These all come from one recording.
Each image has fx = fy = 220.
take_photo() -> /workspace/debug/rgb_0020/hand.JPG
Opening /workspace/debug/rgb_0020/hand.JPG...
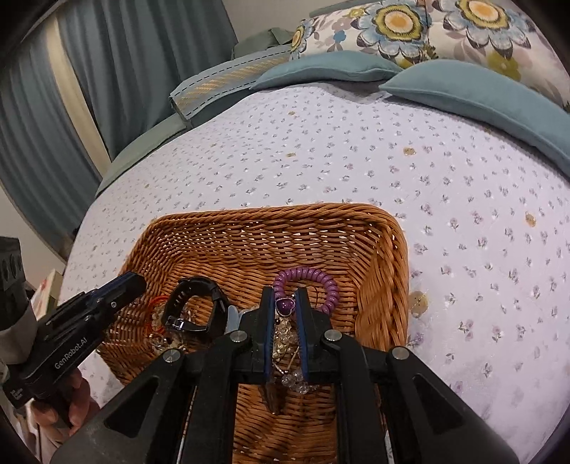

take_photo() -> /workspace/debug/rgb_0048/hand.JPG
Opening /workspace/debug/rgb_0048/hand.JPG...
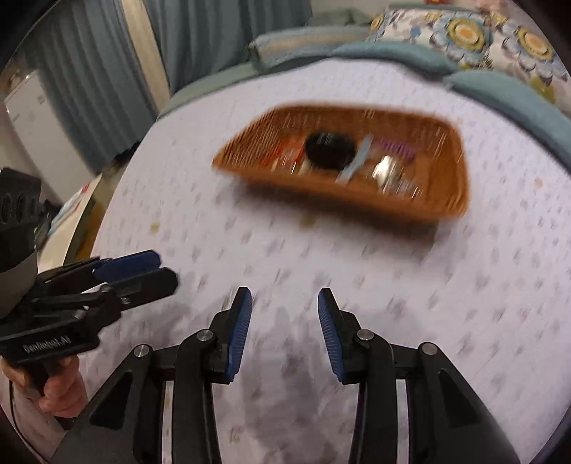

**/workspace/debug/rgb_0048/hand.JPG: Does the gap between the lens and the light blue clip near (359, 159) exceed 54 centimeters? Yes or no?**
no

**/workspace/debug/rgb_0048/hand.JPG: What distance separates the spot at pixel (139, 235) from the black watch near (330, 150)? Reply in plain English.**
Close to 29.0 centimeters.

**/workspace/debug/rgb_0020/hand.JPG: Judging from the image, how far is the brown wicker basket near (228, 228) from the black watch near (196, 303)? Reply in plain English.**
The distance is about 8.4 centimeters.

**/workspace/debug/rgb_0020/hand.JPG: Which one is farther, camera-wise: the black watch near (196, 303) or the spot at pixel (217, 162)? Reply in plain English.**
the spot at pixel (217, 162)

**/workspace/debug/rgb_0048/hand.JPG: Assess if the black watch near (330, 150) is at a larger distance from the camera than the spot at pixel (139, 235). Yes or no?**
no

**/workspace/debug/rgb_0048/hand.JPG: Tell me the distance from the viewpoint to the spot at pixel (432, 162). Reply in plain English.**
About 22.8 centimeters.

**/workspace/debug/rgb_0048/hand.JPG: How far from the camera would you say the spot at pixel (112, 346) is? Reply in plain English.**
17.1 centimeters from the camera.

